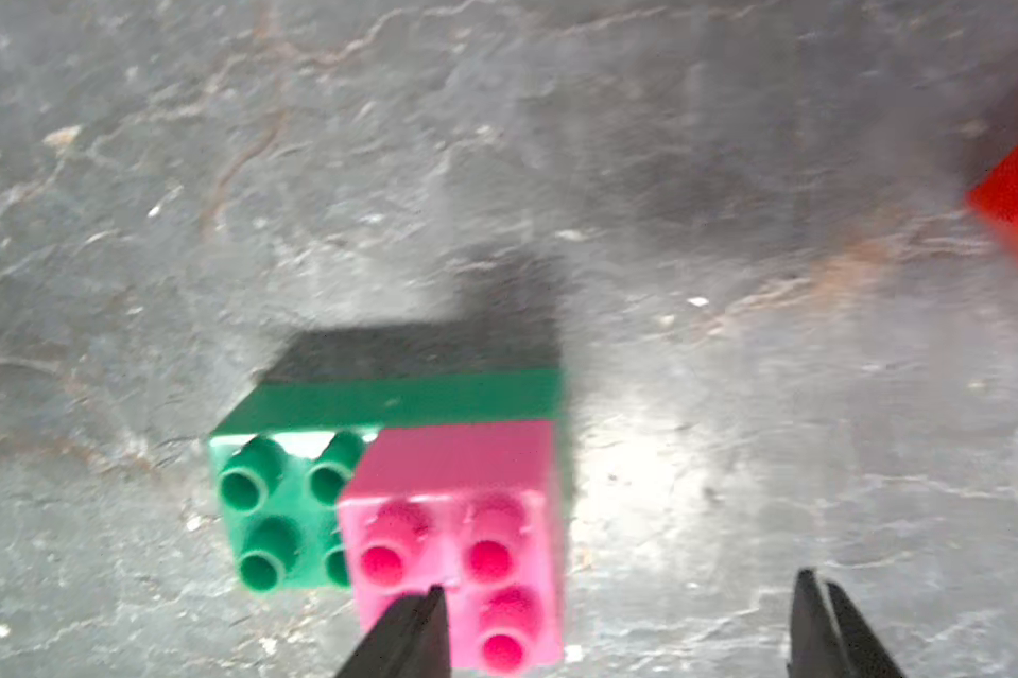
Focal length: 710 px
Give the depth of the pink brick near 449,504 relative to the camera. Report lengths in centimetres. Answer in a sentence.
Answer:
From where the picture was taken, the pink brick near 449,504 is about 11.4 cm away.
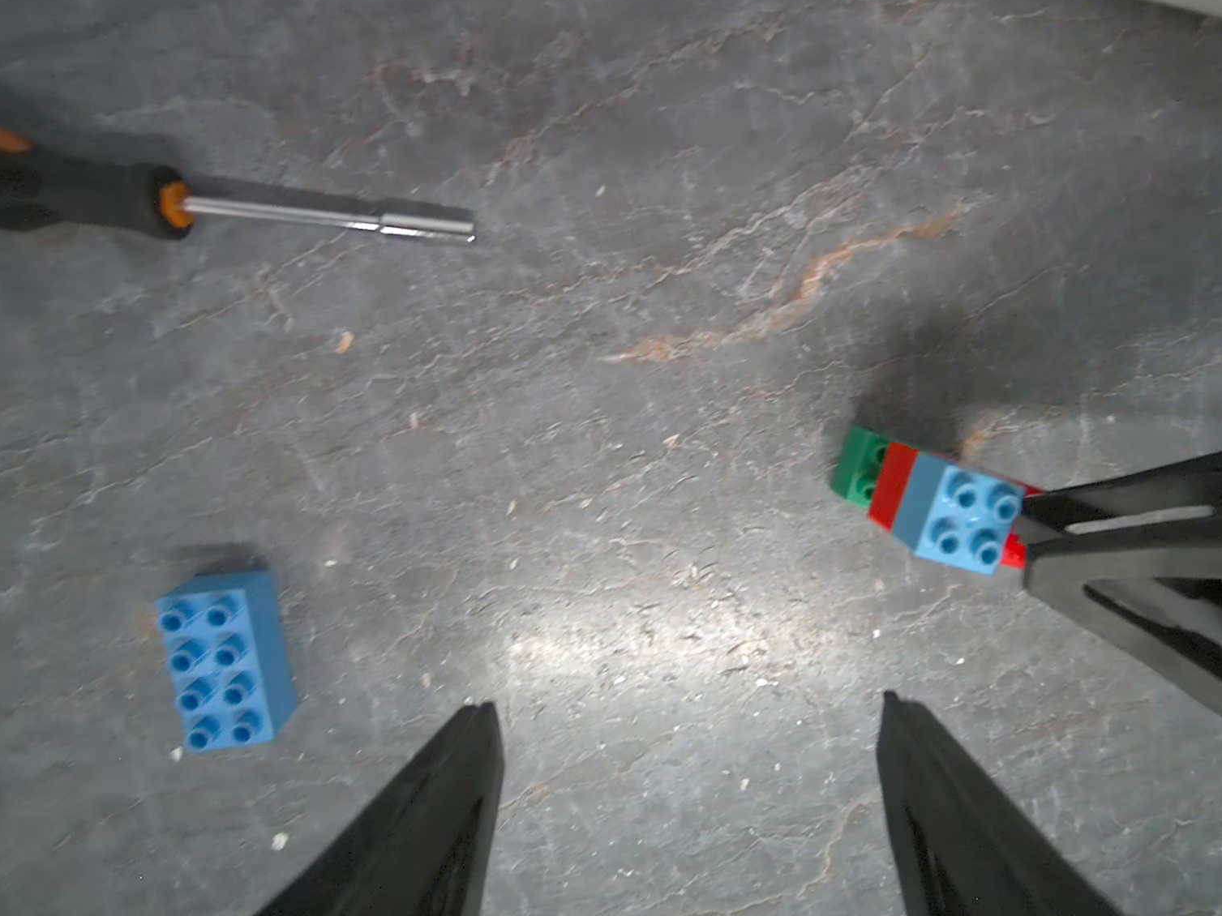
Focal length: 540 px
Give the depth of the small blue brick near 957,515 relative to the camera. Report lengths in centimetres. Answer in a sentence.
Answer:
From where the picture was taken, the small blue brick near 957,515 is about 18.5 cm away.
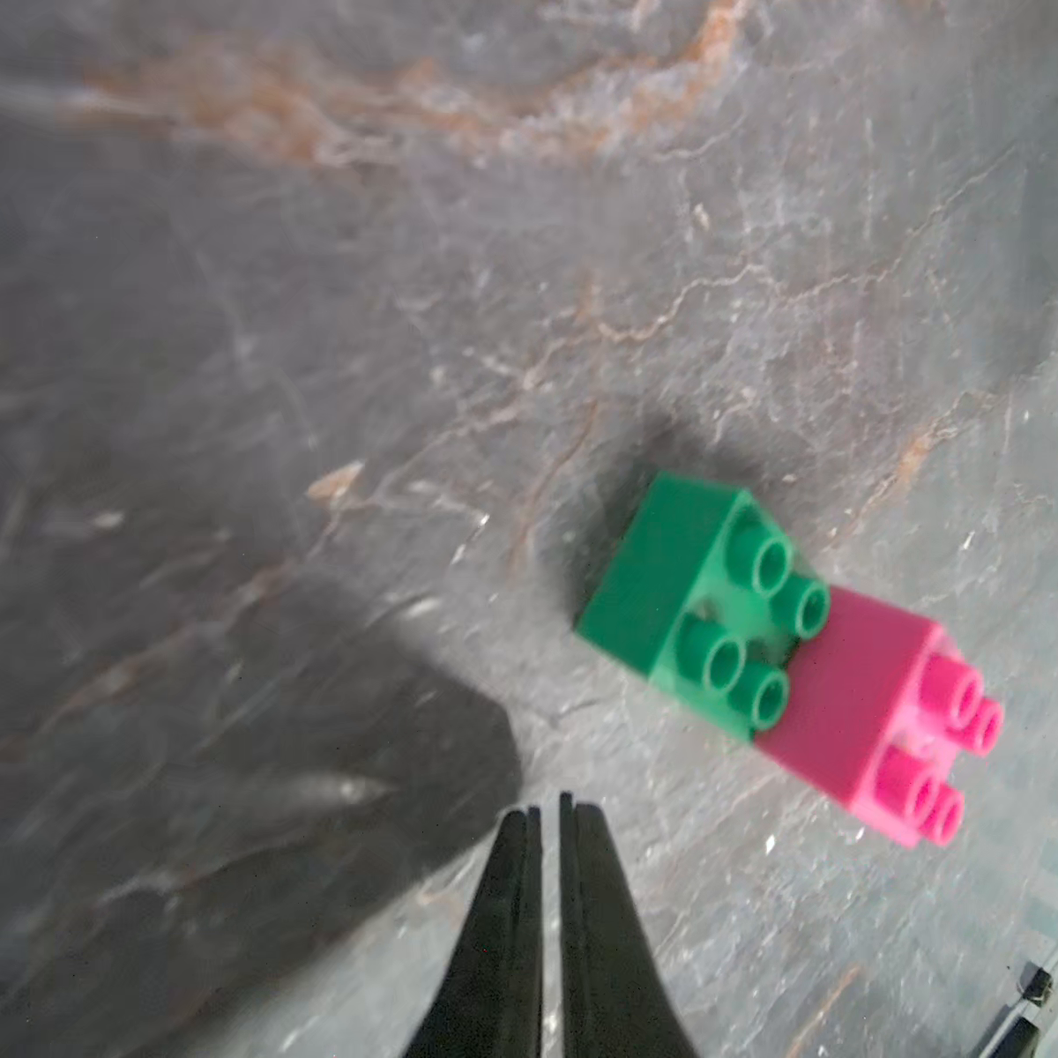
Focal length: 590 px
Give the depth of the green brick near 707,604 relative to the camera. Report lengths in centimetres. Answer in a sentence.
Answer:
From where the picture was taken, the green brick near 707,604 is about 9.3 cm away.
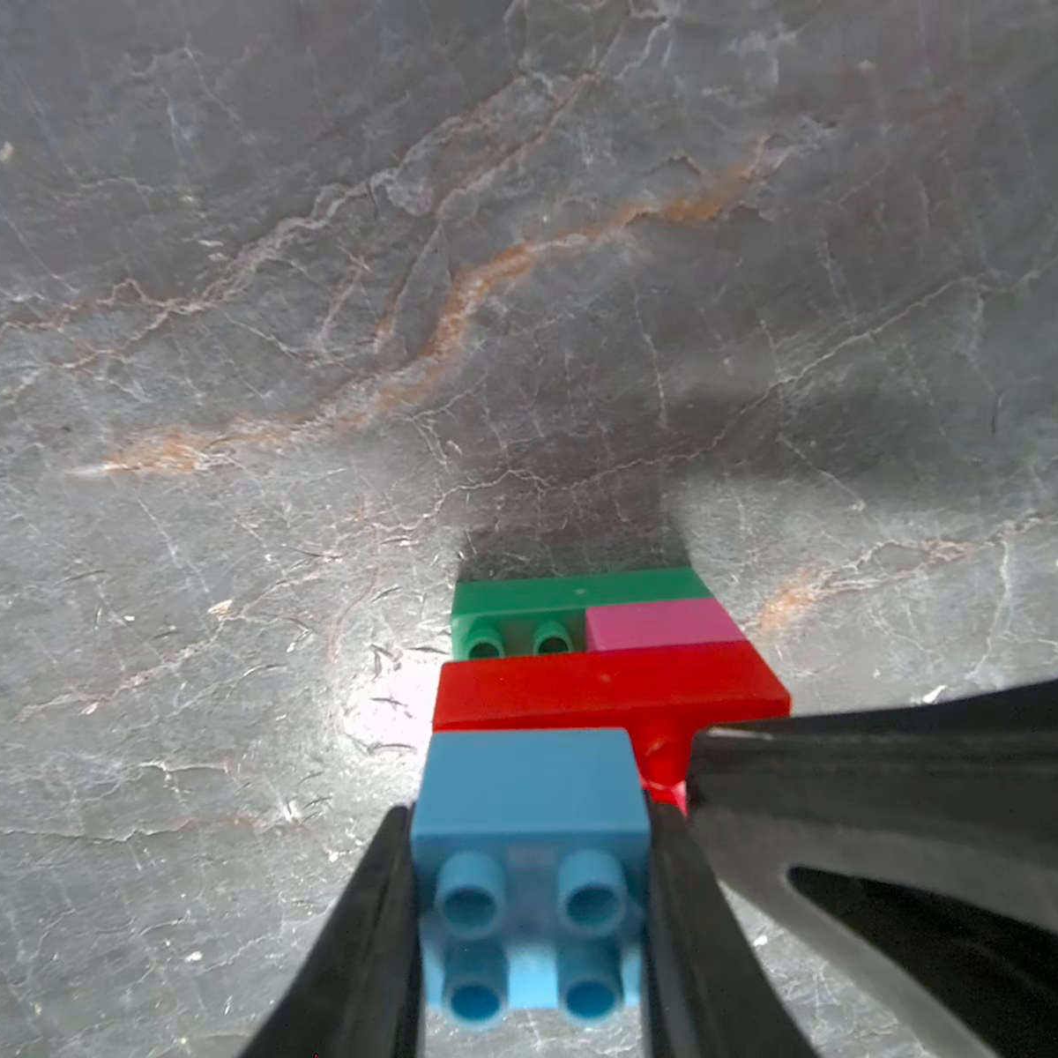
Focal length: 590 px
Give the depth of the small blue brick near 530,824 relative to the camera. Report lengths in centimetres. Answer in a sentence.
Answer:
From where the picture was taken, the small blue brick near 530,824 is about 7.8 cm away.
